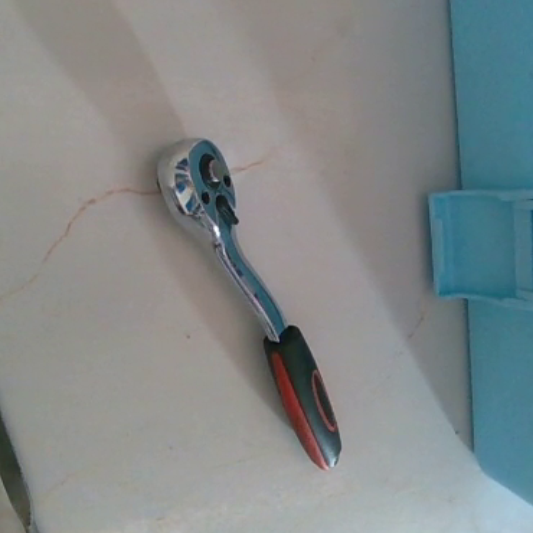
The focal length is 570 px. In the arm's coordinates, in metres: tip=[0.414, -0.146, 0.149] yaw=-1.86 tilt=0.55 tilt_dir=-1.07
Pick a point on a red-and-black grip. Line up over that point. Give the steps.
Red-and-black grip: at (303, 399)
Going straight down, the gripper lands at: (120, 324)
Error right in the picture: about 0.066 m
Error up in the picture: about -0.033 m
Picture right, in the arm's axes = (cos(yaw), sin(yaw)) = (cos(-1.86), sin(-1.86)) = (-0.285, -0.958)
Picture up, in the arm's axes = (-sin(yaw), cos(yaw)) = (0.958, -0.285)
Move = error right * picture right + error up * picture up = 0.066 * (-0.285, -0.958) + (-0.033) * (0.958, -0.285) = (-0.050, -0.054) m
Goal = tip + move = (0.414, -0.146) + (-0.050, -0.054) = (0.364, -0.200) m
Length of the move = sqrt((-0.050)^2 + (-0.054)^2) = 0.074 m
Lined up to begin with (within 0.02 m)? 0.074 >= 0.02, so no
